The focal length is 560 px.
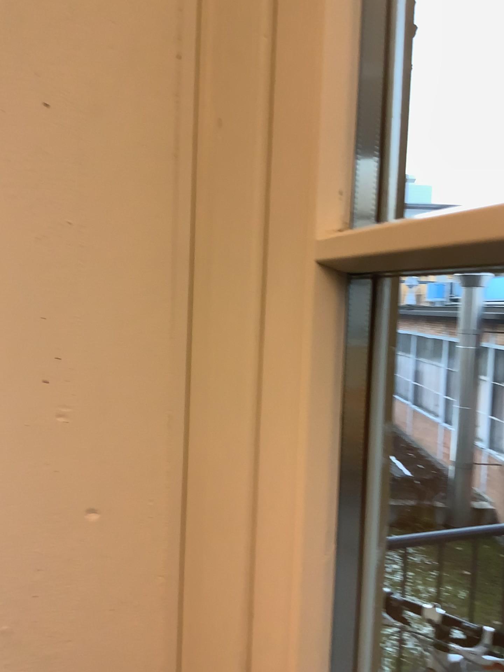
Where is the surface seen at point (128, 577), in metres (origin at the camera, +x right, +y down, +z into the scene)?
(-0.13, 0.27, 0.61)

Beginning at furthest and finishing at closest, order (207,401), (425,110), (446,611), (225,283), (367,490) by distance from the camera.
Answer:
(446,611) > (425,110) > (207,401) > (225,283) > (367,490)

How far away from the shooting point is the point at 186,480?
62 cm

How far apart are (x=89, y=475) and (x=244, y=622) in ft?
0.72

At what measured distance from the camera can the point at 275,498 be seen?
1.49 feet

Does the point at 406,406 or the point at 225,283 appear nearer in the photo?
the point at 225,283

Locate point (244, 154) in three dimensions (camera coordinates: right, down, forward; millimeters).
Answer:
(-6, -157, 505)

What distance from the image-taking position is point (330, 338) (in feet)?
1.34

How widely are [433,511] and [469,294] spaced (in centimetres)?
31

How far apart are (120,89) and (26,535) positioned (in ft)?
1.55

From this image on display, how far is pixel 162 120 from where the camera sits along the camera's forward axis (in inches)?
23.9

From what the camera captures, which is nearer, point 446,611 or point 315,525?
point 315,525

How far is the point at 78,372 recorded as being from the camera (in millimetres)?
583

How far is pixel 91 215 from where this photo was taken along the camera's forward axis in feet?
1.90

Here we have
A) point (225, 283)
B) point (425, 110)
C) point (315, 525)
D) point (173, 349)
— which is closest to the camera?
point (315, 525)

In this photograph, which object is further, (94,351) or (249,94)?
(94,351)

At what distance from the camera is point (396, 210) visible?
480 mm

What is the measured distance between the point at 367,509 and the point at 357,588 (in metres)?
0.06

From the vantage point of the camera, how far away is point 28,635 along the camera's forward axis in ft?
1.90

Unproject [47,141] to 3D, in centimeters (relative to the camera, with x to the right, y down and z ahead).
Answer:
(-20, -19, 56)

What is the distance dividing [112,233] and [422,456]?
51cm

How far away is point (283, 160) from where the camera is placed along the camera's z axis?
1.48ft

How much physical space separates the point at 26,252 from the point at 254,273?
238 mm
